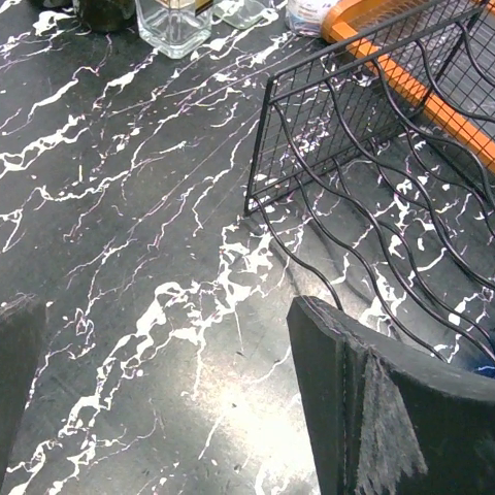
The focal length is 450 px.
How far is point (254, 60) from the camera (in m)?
0.464
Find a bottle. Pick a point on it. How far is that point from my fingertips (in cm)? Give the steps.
Where the fingertips would meet: pixel (167, 305), depth: about 14.9 cm
Bottle: pixel (164, 23), depth: about 43.2 cm
Forward = object depth - fingertip depth = 43.2 - 14.9 = 28.3 cm
Right of the fingertips: about -1.9 cm
Down from the fingertips: about -24.0 cm
Total distance = sqrt(forward^2 + right^2 + down^2) = sqrt(28.3^2 + (-1.9)^2 + (-24.0)^2) = 37.2 cm
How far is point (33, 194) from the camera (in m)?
0.391
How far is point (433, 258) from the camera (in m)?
0.369
